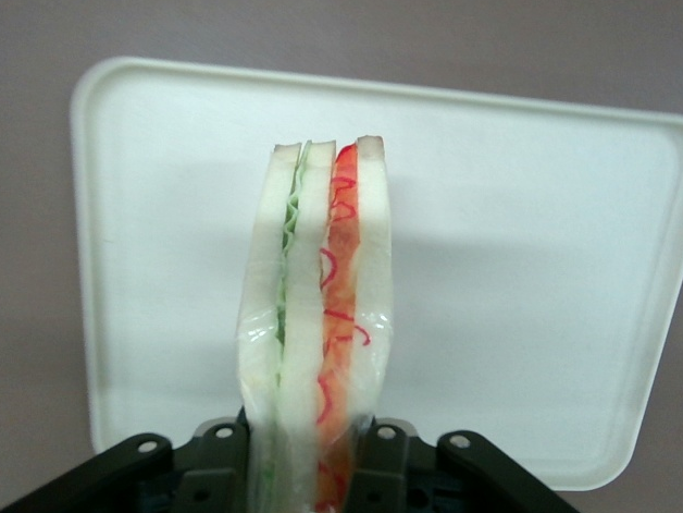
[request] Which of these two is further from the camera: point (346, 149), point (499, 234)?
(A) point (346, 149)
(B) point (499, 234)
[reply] (B) point (499, 234)
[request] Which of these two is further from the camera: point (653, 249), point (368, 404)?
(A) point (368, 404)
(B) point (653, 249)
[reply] (B) point (653, 249)
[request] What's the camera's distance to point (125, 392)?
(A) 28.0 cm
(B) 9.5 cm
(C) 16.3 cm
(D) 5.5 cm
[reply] (A) 28.0 cm
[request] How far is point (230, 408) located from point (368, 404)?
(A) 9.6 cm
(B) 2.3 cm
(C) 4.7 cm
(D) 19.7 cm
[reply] (D) 19.7 cm
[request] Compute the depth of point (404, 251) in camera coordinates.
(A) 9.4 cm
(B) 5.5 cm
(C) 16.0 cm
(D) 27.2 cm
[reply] (D) 27.2 cm
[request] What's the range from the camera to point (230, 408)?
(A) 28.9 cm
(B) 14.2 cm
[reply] (A) 28.9 cm
